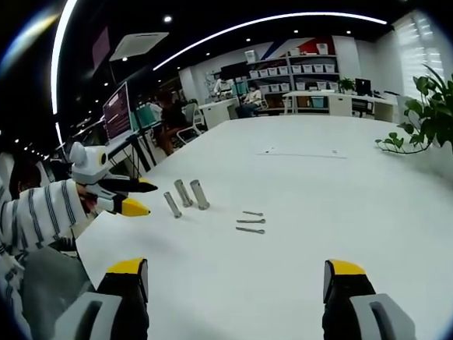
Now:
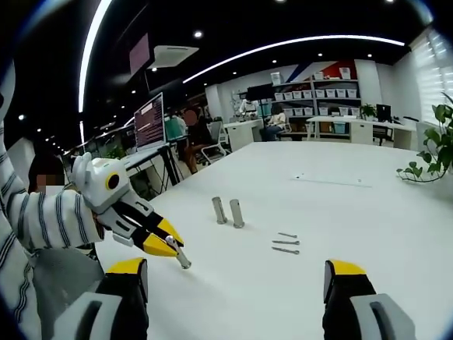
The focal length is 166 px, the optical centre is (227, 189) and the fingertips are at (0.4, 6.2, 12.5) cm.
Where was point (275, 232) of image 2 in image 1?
[240, 211]
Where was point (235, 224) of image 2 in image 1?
[200, 206]
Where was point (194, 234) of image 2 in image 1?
[159, 220]
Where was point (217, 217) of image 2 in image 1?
[182, 200]
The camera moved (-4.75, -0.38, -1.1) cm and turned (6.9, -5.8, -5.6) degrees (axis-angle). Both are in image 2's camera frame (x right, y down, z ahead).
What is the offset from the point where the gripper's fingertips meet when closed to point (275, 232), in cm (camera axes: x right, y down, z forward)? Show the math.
Match in image 1: (240, 211)
Lens distortion: too large to triangulate
Depth by eye ≈ 32.1 cm
Right of the camera ≈ 9.8 cm
Down from the camera ≈ 8.8 cm
Offset = (right, down, depth) - fingertips = (9.8, 8.8, 32.1) - (0.4, 6.2, 12.5) = (9.4, 2.6, 19.6) cm
Between the fingers? no
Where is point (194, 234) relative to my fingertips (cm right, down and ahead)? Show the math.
Match in image 1: (159, 220)
Lens distortion: too large to triangulate
Depth by eye ≈ 37.1 cm
Right of the camera ≈ -7.9 cm
Down from the camera ≈ 10.5 cm
Offset = (right, down, depth) - fingertips = (-7.9, 10.5, 37.1) - (0.4, 6.2, 12.5) = (-8.3, 4.3, 24.6) cm
Between the fingers? no
